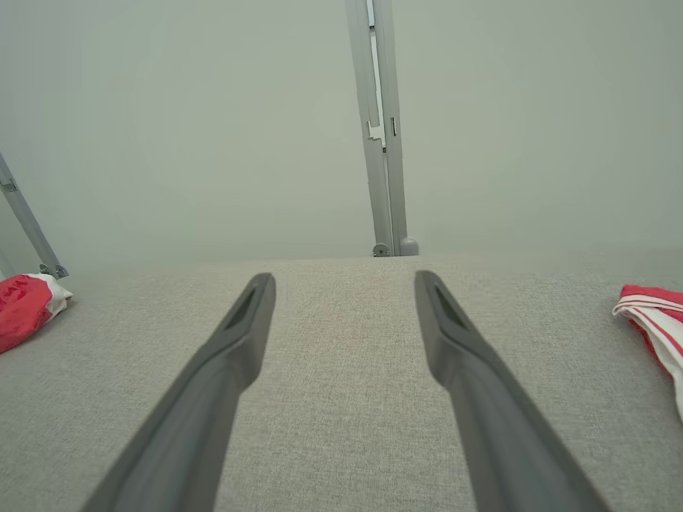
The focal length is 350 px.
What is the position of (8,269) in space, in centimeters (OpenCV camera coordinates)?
(-92.1, 3.9, 92.2)

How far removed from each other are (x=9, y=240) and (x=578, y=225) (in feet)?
4.653

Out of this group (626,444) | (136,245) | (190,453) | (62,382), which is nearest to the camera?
(190,453)

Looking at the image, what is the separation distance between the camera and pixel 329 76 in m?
0.677

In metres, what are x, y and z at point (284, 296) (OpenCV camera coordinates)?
(-0.065, 0.047, 0.405)

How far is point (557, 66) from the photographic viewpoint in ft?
1.969

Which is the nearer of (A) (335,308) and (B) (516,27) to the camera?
(A) (335,308)

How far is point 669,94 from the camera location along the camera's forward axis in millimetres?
582

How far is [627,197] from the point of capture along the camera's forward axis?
0.668 meters

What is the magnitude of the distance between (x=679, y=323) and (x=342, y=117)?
613mm

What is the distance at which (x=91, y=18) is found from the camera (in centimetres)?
70.4

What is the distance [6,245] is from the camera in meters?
0.918

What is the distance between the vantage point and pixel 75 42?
0.733m

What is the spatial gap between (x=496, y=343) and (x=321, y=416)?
153 mm

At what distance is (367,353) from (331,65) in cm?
58.1

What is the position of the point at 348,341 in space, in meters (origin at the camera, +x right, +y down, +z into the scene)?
(0.006, 0.077, 0.314)

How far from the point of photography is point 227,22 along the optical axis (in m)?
0.664

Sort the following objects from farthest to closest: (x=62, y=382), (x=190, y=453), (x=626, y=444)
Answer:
(x=62, y=382) → (x=626, y=444) → (x=190, y=453)

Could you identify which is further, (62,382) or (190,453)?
(62,382)

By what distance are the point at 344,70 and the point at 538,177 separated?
1.403ft

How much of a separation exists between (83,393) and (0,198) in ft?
3.167

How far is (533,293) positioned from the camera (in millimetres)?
348

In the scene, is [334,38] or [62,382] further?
[334,38]
